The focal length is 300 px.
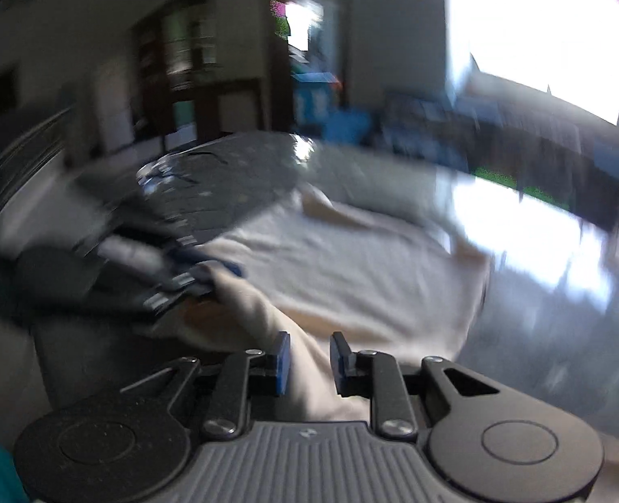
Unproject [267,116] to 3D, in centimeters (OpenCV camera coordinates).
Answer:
(-39.8, -130.1, 269.3)

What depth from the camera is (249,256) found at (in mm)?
332

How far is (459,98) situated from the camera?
1763 millimetres

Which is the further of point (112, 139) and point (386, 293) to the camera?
point (112, 139)

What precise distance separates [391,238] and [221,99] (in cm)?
324.5

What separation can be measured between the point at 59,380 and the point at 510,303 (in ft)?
1.490

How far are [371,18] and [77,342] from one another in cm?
238.3

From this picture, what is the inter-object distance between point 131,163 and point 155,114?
3.938 feet

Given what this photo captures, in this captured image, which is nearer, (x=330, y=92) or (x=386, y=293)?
(x=386, y=293)

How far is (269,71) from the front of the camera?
2.428 m

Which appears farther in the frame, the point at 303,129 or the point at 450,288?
the point at 303,129

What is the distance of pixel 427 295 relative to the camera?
0.281m

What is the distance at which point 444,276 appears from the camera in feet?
1.004

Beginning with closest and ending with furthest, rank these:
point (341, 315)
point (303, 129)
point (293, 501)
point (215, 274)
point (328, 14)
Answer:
point (293, 501), point (215, 274), point (341, 315), point (303, 129), point (328, 14)

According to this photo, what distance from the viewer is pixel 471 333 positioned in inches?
9.42

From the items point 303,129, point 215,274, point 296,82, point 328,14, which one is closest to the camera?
point 215,274

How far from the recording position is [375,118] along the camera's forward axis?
5.879 ft

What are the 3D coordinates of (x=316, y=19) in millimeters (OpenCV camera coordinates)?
(98, -3301, 3359)

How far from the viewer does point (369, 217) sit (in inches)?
15.64

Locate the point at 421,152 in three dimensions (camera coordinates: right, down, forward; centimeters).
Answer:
(63.3, -56.5, 157.3)

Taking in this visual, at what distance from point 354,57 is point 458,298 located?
7.319 feet

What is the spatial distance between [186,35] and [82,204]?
4129mm

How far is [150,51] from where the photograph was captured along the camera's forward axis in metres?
3.287
